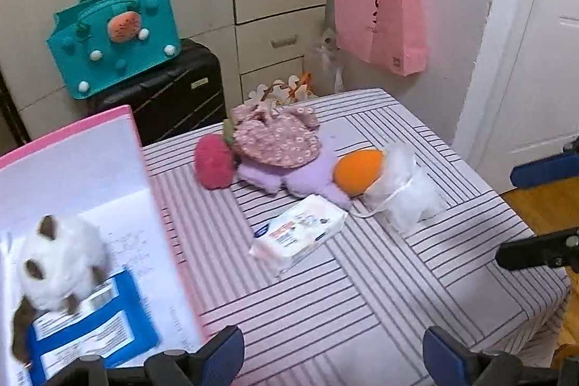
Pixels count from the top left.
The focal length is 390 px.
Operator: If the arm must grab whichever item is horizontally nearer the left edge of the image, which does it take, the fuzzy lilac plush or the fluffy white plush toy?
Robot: The fluffy white plush toy
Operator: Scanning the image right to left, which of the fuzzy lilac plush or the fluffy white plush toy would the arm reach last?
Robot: The fluffy white plush toy
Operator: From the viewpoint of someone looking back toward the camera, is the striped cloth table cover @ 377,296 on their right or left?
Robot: Left
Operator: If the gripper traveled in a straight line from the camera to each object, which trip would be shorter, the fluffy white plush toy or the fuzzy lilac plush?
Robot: The fluffy white plush toy
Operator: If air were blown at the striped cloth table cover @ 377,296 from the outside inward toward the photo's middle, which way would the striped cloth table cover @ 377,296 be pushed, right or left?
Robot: Left
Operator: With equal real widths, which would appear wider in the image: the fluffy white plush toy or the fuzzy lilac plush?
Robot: The fluffy white plush toy
